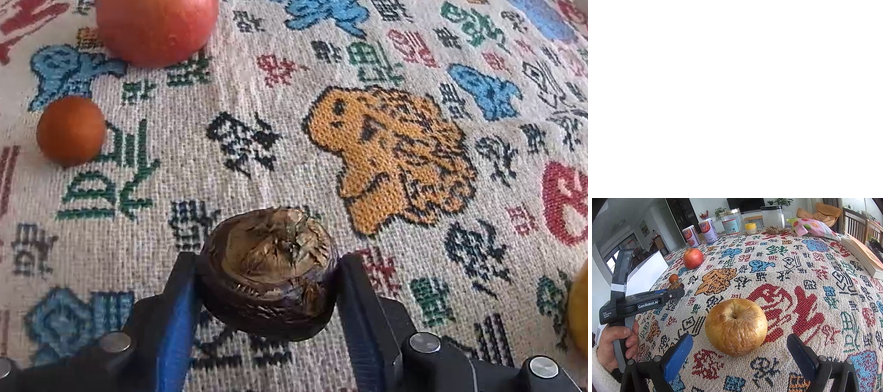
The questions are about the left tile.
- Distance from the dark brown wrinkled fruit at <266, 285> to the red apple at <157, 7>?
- 14.3 cm
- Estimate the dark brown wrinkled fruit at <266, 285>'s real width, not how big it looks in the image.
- 3.8 cm
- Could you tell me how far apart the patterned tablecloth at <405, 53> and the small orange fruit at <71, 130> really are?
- 20.9 cm
